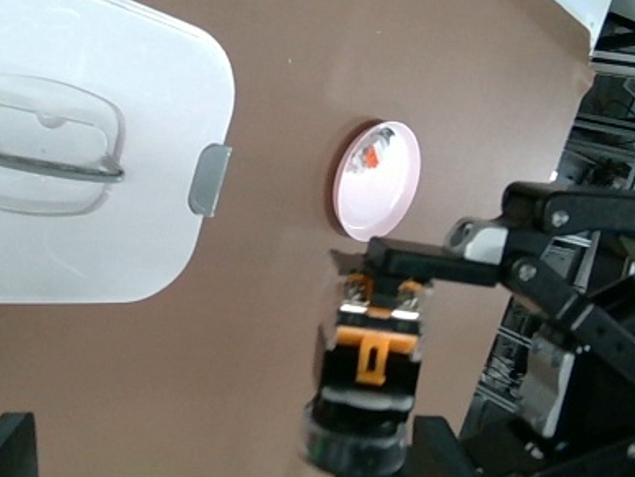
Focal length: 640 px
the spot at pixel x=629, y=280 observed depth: 9.6 inches
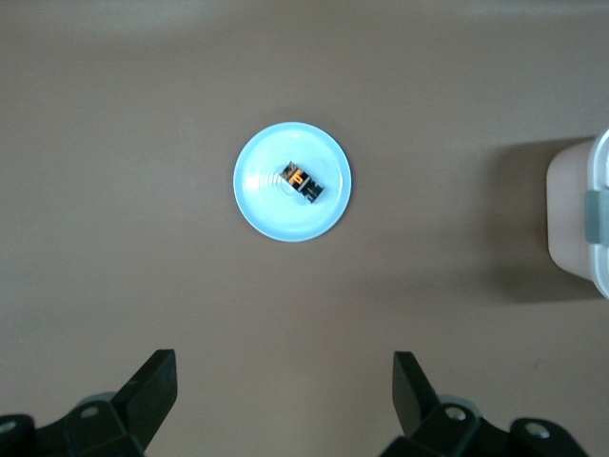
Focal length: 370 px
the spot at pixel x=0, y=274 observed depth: 24.9 inches
